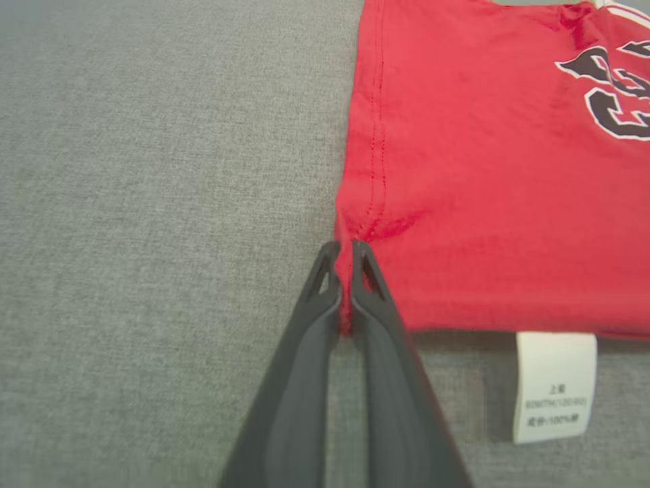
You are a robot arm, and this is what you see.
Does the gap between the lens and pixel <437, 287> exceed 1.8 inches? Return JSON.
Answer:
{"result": true}
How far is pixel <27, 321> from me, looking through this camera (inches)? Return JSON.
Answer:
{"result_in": 4.5}
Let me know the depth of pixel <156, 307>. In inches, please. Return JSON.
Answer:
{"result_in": 4.6}
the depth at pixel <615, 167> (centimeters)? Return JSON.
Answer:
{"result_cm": 16.0}
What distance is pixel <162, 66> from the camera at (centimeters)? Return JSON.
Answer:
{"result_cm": 19.6}
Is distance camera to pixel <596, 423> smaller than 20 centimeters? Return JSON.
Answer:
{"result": true}
